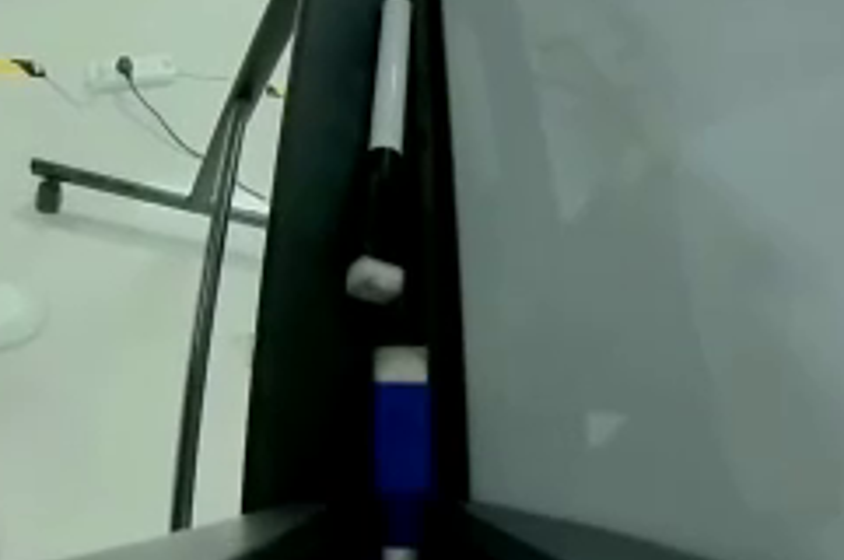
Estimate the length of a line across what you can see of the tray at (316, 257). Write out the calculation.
True size ≈ 2.5 cm
Opposite edges: (273, 169), (364, 178)
Apparent size = √((364 − 273)² + (178 − 169)²) = 91 px
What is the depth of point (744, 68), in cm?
7.5
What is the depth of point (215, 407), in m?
0.92
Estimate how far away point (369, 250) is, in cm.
13.1
